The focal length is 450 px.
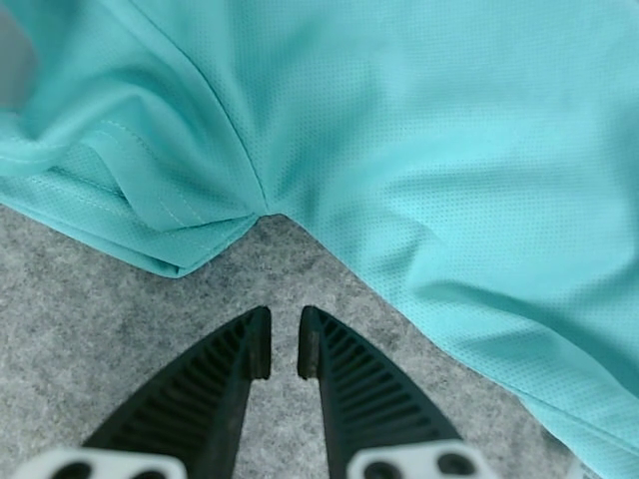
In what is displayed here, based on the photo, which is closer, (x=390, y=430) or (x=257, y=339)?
(x=390, y=430)

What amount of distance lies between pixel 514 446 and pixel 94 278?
175 mm

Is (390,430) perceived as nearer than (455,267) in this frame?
Yes

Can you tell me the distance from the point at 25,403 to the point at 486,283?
183 mm

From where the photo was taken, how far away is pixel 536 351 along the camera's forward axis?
0.162m

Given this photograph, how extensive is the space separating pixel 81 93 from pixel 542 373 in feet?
0.620

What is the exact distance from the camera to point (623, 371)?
162 millimetres

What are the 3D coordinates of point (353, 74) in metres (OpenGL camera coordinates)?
(0.015, 0.059, -0.165)

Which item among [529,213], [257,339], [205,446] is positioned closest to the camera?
[205,446]

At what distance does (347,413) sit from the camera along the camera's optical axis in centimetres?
9.0

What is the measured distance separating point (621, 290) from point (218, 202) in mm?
151

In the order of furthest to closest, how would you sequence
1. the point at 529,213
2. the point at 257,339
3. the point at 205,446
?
the point at 529,213 > the point at 257,339 > the point at 205,446

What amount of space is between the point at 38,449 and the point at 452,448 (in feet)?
0.563

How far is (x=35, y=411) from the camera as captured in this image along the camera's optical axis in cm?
17.9

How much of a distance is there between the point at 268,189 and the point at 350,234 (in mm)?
36

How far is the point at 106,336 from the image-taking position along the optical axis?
0.181 meters

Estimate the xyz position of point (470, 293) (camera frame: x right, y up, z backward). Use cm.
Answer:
(5.7, -2.1, -16.5)

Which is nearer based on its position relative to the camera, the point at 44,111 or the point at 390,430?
the point at 390,430

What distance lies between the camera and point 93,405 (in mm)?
179

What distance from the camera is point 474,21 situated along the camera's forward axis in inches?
6.61

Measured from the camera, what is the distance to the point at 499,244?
0.530ft

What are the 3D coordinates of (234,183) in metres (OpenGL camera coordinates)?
(-0.030, 0.020, -0.174)

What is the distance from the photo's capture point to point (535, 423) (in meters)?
0.173
